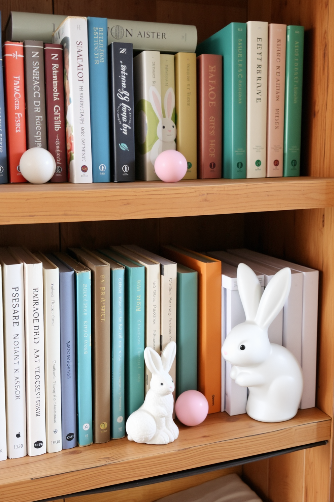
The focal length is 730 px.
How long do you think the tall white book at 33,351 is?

237 mm.

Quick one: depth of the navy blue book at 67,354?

867 mm.

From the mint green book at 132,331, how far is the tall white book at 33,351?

125 mm.

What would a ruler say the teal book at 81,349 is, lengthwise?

219 mm.

